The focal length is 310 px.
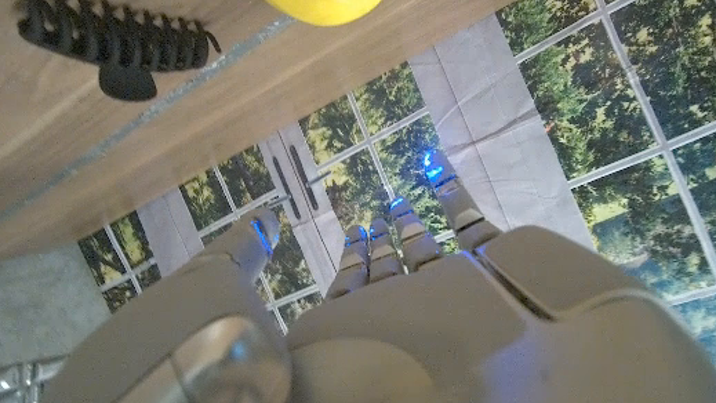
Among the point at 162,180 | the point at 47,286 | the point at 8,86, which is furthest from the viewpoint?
the point at 47,286

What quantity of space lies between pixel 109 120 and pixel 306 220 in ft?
1.130

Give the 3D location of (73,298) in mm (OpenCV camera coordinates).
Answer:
(-703, 222, 806)

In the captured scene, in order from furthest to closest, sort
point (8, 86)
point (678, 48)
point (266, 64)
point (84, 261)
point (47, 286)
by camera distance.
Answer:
point (84, 261) > point (47, 286) > point (678, 48) > point (266, 64) > point (8, 86)

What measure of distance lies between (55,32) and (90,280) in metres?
0.884

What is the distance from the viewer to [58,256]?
807 millimetres

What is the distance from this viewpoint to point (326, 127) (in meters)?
0.592

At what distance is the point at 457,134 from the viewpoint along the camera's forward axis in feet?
1.691

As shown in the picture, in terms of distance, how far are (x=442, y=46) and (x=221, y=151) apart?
1.431ft

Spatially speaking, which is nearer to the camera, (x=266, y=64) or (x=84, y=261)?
(x=266, y=64)

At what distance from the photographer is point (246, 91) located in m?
0.413

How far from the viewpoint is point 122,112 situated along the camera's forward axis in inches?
13.65

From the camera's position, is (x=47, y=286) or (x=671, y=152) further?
(x=47, y=286)

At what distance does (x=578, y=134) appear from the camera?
45.6cm

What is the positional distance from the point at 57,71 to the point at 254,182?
40.7cm

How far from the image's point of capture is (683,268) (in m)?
0.428

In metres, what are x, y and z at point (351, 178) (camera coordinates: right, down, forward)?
(-0.012, -0.040, 0.588)

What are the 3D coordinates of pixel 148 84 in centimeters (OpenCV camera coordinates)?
(-16.5, -8.5, 25.3)

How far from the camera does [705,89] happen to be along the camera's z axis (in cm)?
40.0

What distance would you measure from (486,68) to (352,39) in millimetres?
239

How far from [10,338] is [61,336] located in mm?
82

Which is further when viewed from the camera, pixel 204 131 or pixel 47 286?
pixel 47 286

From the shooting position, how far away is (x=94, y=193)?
553 millimetres
